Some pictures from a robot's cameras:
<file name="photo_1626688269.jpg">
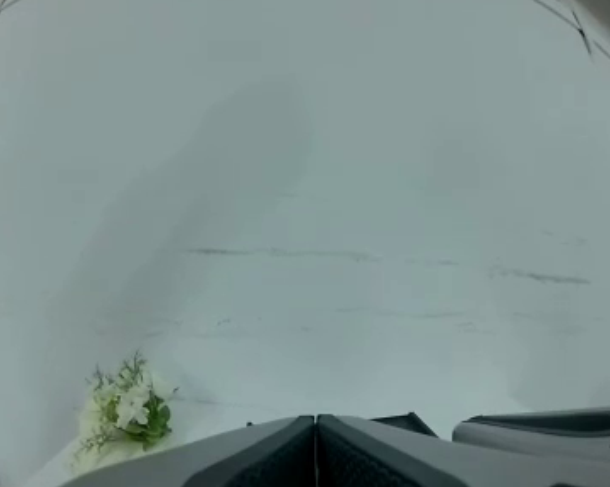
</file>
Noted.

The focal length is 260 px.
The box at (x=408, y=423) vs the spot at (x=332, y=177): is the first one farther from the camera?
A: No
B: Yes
A
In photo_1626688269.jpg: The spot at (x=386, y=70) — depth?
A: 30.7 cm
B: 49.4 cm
B
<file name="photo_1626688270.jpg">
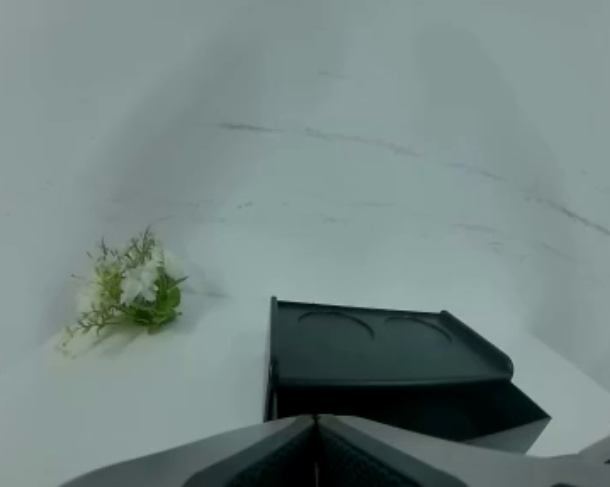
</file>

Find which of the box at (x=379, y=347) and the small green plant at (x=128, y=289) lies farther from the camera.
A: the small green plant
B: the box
A
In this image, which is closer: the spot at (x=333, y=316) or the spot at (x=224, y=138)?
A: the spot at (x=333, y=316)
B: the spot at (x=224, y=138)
A
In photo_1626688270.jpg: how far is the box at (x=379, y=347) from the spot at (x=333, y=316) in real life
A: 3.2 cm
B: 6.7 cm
B
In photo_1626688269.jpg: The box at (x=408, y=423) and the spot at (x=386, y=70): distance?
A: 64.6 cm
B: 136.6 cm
A
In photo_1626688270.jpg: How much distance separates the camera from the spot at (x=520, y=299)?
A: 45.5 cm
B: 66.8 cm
A
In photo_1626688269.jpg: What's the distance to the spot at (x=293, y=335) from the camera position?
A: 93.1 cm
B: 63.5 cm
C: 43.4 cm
C
